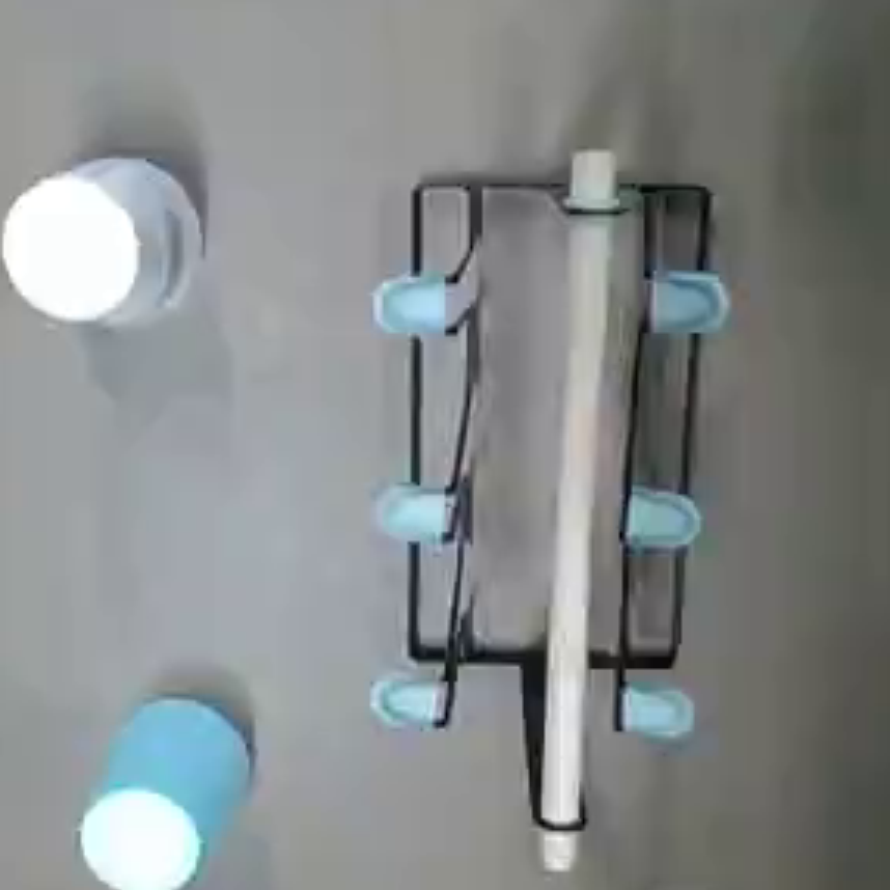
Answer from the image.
Give an estimate of the overall length of the light blue cup near 178,763. [inches] No need to be exact. Just the number.

4

Is the breadth of the light blue cup near 178,763 smaller than 4 inches?

yep

Estimate depth: the light blue cup near 178,763. [inches] No need to be exact. Just the number.

22

